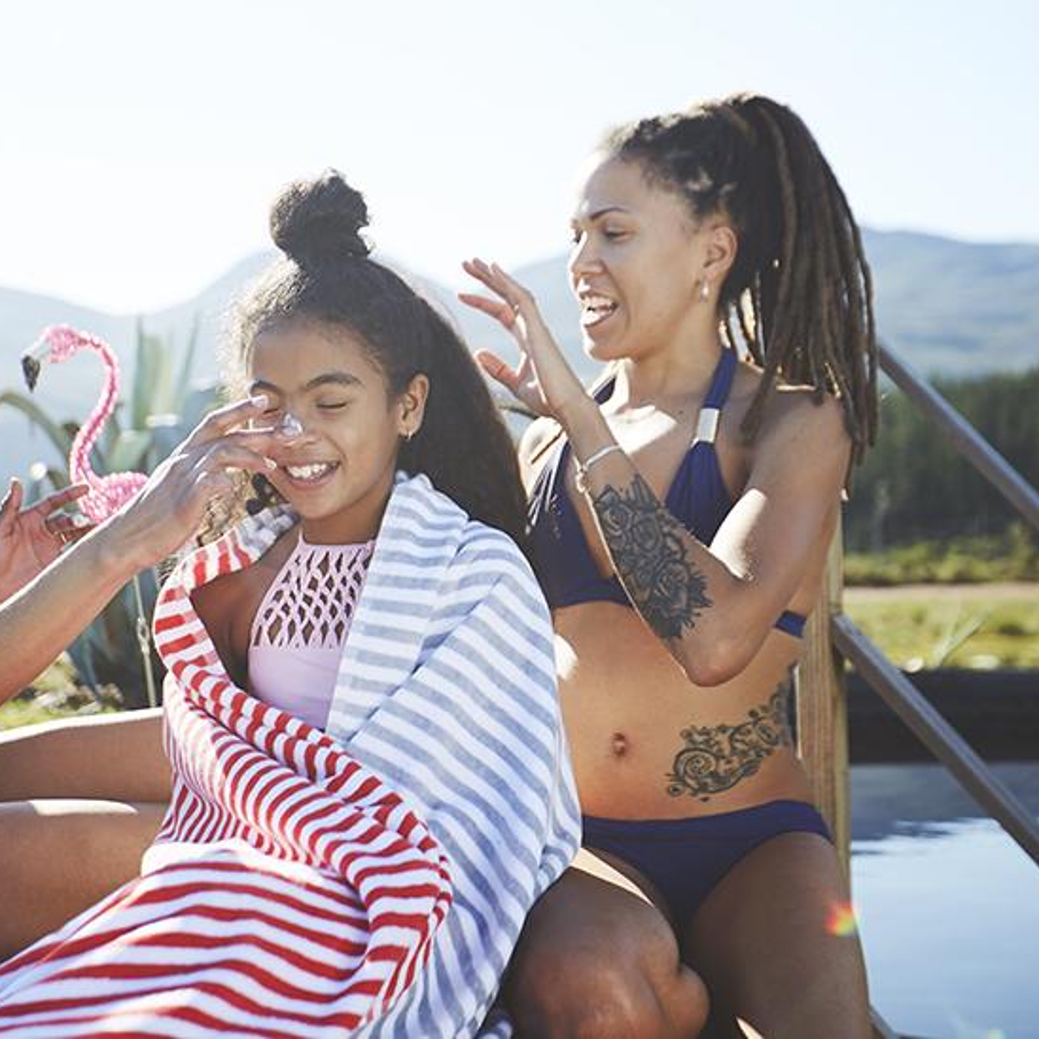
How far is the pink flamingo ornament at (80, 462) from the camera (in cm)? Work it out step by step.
Edge pixels: (49, 326), (124, 508)
Real size ≈ 38.4 cm
Apparent size = √((124 - 49)² + (508 - 326)²) = 197 px
Focal length ≈ 1670 px
Distance = focal length × real size / apparent size = 1670 × 38.4 / 197 = 325.5 cm
